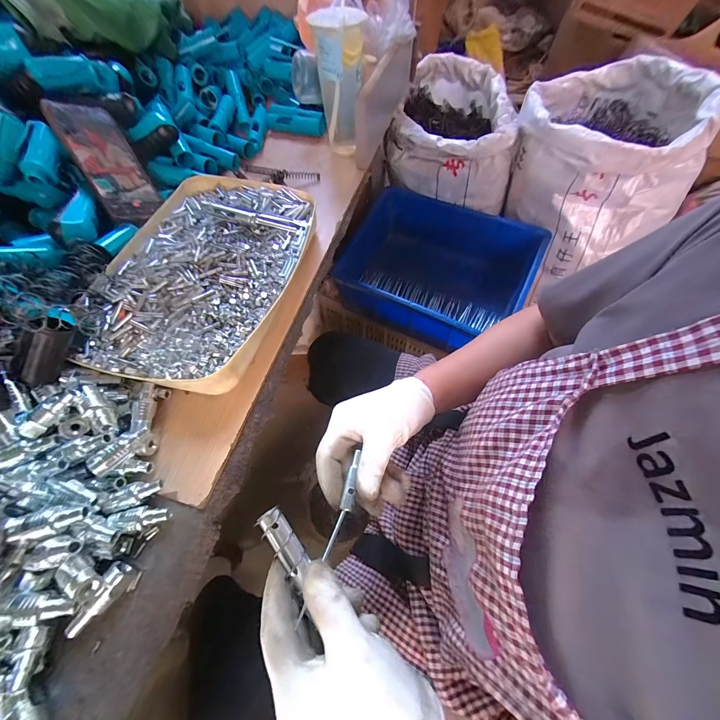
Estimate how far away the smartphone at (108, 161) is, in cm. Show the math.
Edges: (64, 102), (144, 223)
Actual size across the view ≈ 19.9 cm
Apparent size = √((144 − 64)² + (223 − 102)²) = 145 px
Focal length ≈ 310 px
Depth = focal length × actual size / apparent size = 310 × 19.9 / 145 = 42.5 cm
